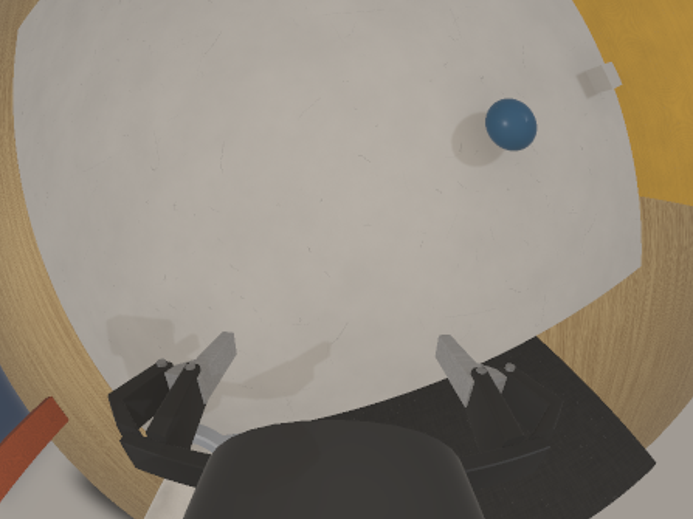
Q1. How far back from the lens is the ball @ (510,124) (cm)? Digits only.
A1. 14.9

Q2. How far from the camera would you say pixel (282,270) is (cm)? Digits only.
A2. 21.1

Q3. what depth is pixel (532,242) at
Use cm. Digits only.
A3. 20.6

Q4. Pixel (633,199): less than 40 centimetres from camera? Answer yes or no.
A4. yes

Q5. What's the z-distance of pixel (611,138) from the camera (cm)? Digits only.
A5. 17.7

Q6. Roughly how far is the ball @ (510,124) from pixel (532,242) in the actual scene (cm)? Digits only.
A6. 10.7

